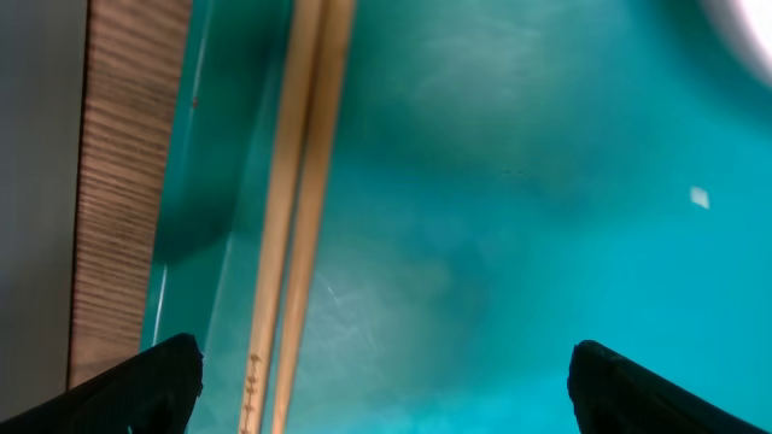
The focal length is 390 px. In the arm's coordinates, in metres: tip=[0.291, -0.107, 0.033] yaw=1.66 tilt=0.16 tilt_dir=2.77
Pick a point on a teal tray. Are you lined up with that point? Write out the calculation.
Teal tray: at (550, 119)
Where the gripper would land: (376, 280)
Gap right in the image ~ 0.053 m
Gap up in the image ~ 0.053 m
Image right, in the arm's axes = (cos(yaw), sin(yaw)) = (cos(1.66), sin(1.66)) = (-0.089, 0.996)
Image up, in the arm's axes = (-sin(yaw), cos(yaw)) = (-0.996, -0.089)
Move = gap right * image right + gap up * image up = 0.053 * (-0.089, 0.996) + 0.053 * (-0.996, -0.089) = (-0.058, 0.048) m
Target = tip + move = (0.291, -0.107) + (-0.058, 0.048) = (0.233, -0.059) m
Length of the move = sqrt((-0.058)**2 + 0.048**2) = 0.075 m
Lined up (within 0.02 m)? 0.075 >= 0.02, so no
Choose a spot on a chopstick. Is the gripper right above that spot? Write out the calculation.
Chopstick: at (296, 301)
Where the gripper would land: (376, 280)
Gap right in the image ~ -0.028 m
Gap up in the image ~ -0.008 m
Image right, in the arm's axes = (cos(yaw), sin(yaw)) = (cos(1.66), sin(1.66)) = (-0.089, 0.996)
Image up, in the arm's axes = (-sin(yaw), cos(yaw)) = (-0.996, -0.089)
Move = gap right * image right + gap up * image up = -0.028 * (-0.089, 0.996) + (-0.008) * (-0.996, -0.089) = (0.010, -0.027) m
Target = tip + move = (0.291, -0.107) + (0.010, -0.027) = (0.301, -0.134) m
Length of the move = sqrt(0.010**2 + (-0.027)**2) = 0.029 m
Lined up (within 0.02 m)? 0.029 >= 0.02, so no
